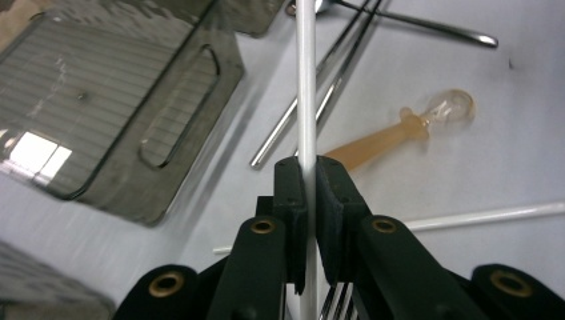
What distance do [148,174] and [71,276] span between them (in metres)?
0.096

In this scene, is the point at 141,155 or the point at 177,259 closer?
the point at 141,155

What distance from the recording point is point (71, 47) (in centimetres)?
28.3

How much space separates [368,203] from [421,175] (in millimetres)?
42

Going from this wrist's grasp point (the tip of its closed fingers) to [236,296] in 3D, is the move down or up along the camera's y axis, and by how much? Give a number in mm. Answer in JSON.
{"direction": "down", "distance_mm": 16}

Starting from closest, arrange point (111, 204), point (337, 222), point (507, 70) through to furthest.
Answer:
point (337, 222)
point (111, 204)
point (507, 70)

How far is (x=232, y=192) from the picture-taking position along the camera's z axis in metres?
0.205

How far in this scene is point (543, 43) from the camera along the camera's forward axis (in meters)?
0.226

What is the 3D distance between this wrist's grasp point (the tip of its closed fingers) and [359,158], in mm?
91

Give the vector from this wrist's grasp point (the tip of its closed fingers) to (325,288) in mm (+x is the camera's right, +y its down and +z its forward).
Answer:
(16, 69, 59)

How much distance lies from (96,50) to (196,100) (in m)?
0.163

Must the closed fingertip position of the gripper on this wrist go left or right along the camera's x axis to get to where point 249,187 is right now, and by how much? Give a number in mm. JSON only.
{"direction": "left", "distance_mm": 32}

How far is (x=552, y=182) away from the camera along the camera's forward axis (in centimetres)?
18.3

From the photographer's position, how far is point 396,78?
8.99 inches

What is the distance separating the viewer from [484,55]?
0.747 ft

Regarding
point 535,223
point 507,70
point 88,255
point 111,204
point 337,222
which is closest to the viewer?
point 337,222

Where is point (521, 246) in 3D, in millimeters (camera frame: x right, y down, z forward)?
(142, 51, 170)

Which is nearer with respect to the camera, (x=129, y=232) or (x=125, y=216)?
(x=125, y=216)

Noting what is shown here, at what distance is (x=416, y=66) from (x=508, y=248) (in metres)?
0.144

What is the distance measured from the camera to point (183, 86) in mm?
174

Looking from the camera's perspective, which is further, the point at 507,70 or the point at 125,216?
the point at 507,70

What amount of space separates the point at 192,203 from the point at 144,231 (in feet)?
0.123

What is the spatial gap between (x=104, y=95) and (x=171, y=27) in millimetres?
84

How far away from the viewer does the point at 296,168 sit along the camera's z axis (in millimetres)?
94

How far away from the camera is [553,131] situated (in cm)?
19.6

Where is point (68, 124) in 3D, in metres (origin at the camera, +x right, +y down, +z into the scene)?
(-0.181, -0.030, 0.243)

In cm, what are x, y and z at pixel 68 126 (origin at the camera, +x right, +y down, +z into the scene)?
(-18.1, -2.9, 24.3)
